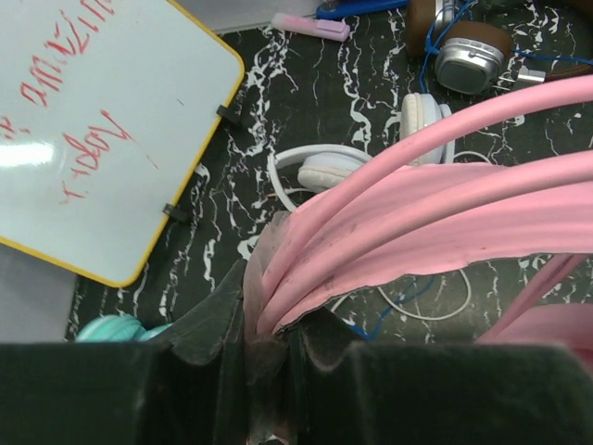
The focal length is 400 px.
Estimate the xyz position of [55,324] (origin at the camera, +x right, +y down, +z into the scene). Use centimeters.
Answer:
(-33.2, 14.1, 52.7)

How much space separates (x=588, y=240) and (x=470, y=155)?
0.406m

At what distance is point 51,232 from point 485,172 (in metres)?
0.469

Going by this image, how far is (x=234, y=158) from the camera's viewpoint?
0.542 metres

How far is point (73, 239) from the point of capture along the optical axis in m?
0.450

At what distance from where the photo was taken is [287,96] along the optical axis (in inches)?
21.65

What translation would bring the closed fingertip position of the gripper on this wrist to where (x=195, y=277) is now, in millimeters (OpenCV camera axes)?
(-116, 51, 352)

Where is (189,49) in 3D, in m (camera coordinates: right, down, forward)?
(-0.137, -0.222, 0.506)

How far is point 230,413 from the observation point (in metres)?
0.071

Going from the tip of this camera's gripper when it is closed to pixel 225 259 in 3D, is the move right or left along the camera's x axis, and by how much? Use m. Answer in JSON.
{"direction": "left", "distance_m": 0.078}

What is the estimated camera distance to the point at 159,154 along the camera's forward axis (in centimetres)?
49.8

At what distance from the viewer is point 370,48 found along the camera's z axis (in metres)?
0.541

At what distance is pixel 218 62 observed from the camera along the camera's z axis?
530 mm

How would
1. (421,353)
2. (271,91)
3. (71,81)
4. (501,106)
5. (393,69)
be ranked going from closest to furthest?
(421,353)
(501,106)
(71,81)
(393,69)
(271,91)

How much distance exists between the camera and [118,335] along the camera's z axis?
1.409ft

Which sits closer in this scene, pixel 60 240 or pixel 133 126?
pixel 60 240

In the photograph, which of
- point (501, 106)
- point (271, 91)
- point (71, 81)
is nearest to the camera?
point (501, 106)

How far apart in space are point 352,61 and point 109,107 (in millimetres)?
316

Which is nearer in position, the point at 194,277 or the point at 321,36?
the point at 194,277

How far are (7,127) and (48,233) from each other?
12.0 cm

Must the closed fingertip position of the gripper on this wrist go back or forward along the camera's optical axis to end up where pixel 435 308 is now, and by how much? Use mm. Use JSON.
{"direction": "forward", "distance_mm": 274}

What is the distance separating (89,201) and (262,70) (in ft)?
0.979

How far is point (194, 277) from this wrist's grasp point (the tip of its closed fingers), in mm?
376

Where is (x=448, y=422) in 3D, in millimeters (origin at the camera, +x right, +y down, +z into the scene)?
(12, 15, 31)

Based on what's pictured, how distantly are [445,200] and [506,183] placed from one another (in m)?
0.014

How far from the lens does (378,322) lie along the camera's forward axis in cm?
43.1
